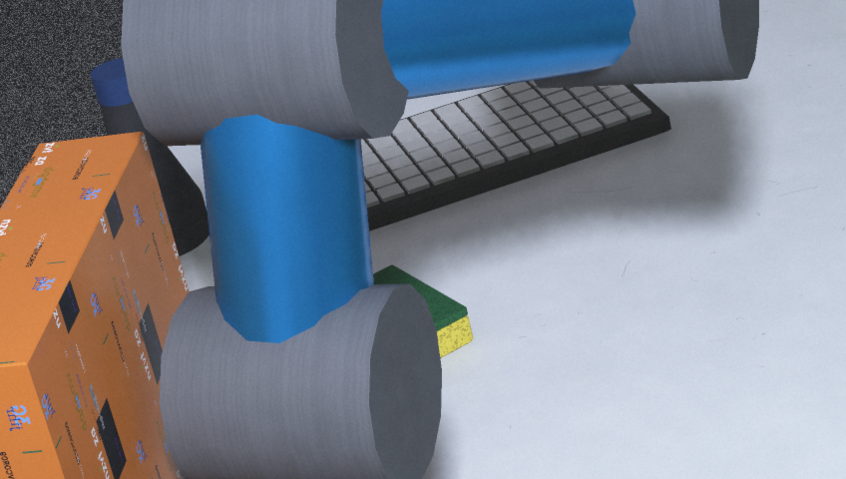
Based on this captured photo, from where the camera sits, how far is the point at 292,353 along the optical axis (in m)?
1.036

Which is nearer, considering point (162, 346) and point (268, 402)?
point (268, 402)

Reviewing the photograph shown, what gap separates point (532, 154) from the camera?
1648 mm

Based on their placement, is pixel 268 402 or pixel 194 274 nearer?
pixel 268 402

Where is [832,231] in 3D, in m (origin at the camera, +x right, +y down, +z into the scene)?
(0.265, -0.005, 1.502)

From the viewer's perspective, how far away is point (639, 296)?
147.7 centimetres

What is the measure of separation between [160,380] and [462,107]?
67.1cm

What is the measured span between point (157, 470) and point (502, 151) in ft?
2.054

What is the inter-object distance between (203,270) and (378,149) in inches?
12.35

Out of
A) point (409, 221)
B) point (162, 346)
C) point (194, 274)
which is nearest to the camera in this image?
point (162, 346)

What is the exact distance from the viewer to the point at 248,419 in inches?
41.03

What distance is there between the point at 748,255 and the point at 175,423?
1.804 ft

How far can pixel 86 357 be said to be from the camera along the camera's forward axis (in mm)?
1005

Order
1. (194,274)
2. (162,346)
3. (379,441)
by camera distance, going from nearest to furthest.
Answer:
(379,441) < (162,346) < (194,274)

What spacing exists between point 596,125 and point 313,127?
0.661 meters

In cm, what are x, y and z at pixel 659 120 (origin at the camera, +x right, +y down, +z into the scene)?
(17.0, -8.5, 166.0)

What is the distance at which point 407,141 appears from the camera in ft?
5.580

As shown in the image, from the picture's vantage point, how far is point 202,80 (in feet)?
3.343

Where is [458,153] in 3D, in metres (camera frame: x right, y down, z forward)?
(0.025, -0.062, 1.665)

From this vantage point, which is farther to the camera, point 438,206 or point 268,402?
point 438,206

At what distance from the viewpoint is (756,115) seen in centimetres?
166.3

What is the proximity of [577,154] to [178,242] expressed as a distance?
14.47 inches

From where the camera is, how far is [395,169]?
166.4 centimetres
